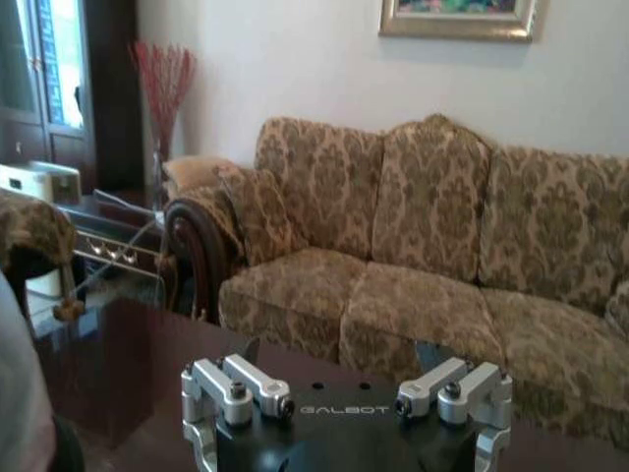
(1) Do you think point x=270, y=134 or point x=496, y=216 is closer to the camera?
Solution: point x=496, y=216
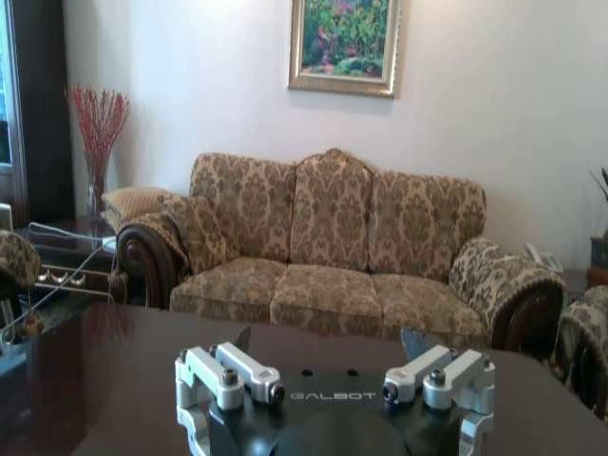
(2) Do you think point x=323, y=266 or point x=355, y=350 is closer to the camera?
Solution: point x=355, y=350
